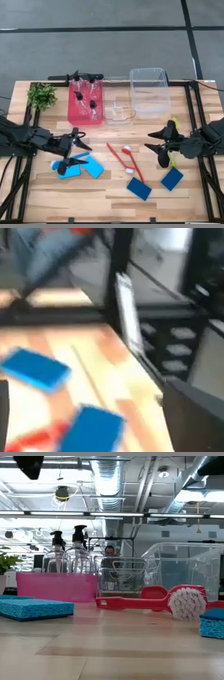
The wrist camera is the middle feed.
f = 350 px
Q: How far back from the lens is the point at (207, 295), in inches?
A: 31.1 inches
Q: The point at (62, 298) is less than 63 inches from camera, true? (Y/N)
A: Y
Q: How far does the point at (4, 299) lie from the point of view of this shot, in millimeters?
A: 745 millimeters
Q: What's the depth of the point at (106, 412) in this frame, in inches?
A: 18.2 inches
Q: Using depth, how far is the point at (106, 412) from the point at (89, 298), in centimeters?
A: 39.9 centimeters
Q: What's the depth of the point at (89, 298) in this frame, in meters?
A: 0.809 meters
